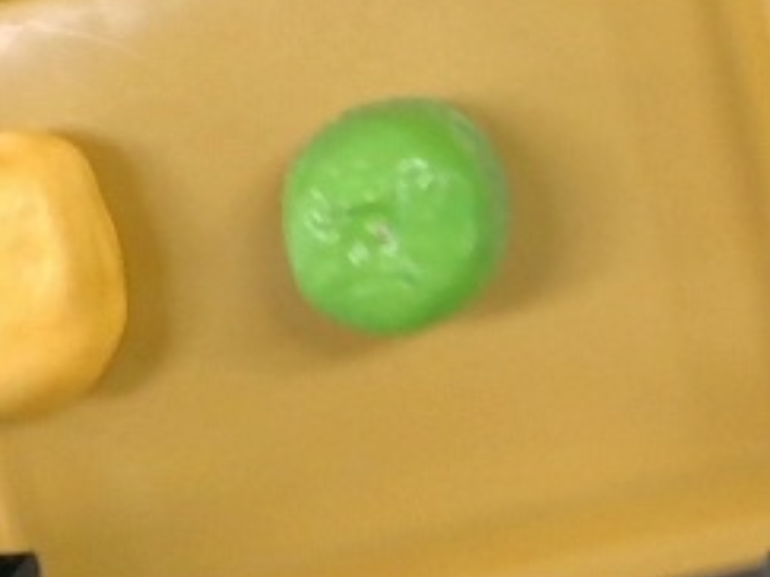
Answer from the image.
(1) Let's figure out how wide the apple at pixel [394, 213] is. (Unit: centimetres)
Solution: roughly 6.6 centimetres
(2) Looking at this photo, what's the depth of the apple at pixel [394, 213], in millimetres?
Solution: roughly 349 millimetres
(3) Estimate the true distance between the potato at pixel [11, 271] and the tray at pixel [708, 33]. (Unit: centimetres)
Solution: roughly 23.2 centimetres
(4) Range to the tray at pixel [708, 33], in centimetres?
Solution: roughly 40.7 centimetres
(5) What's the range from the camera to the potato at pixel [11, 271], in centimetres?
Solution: roughly 35.9 centimetres
